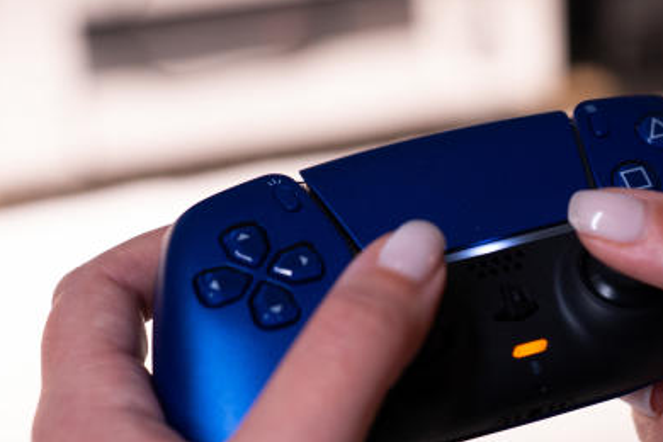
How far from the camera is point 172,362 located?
532mm

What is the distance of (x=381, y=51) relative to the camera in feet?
7.77

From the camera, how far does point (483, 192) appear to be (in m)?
0.57

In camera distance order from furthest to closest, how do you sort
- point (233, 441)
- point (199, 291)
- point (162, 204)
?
point (162, 204), point (199, 291), point (233, 441)

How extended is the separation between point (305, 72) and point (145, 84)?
0.25 metres

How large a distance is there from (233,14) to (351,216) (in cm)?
182

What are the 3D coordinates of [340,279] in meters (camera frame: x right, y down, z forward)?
(0.00, 0.02, 0.50)

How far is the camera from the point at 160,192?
0.92 m

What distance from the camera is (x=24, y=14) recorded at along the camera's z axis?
2.21 m

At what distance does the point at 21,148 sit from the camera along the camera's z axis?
2.27 meters

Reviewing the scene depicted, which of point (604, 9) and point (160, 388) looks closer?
point (160, 388)

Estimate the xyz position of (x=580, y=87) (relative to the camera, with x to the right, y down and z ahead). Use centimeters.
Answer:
(43, -23, 252)

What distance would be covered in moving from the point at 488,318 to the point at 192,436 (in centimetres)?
12

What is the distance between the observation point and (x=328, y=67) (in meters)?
2.36

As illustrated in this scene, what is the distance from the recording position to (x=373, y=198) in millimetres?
573

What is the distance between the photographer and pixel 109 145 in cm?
232

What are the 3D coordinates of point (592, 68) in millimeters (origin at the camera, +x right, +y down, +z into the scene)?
(463, -271, 2581)

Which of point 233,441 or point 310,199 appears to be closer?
point 233,441

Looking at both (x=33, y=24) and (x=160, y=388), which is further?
(x=33, y=24)

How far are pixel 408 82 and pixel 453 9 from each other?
0.14 m

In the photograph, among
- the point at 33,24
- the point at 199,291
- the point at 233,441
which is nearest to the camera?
the point at 233,441

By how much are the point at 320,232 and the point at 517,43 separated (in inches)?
73.3

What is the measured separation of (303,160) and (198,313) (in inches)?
20.5
